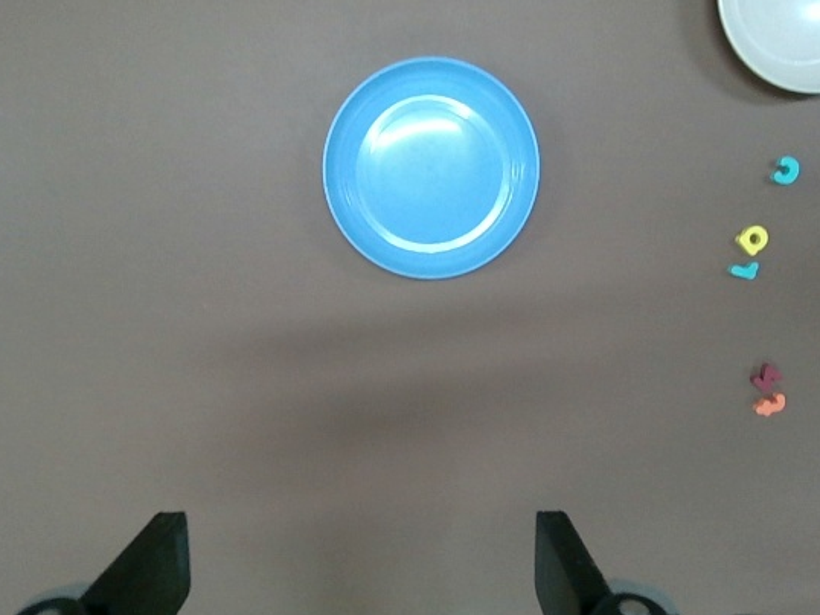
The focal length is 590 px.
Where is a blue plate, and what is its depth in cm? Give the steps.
Pixel: (432, 148)
Edges: (431, 58), (431, 278)
Apparent span = 278 - 58 = 220 px
Physical span ≈ 19.8 cm
Depth = focal length * physical span / apparent span = 590 * 19.8 / 220 = 53.1 cm
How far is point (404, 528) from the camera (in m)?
0.631
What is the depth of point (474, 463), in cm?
61.8
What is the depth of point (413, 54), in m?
0.541
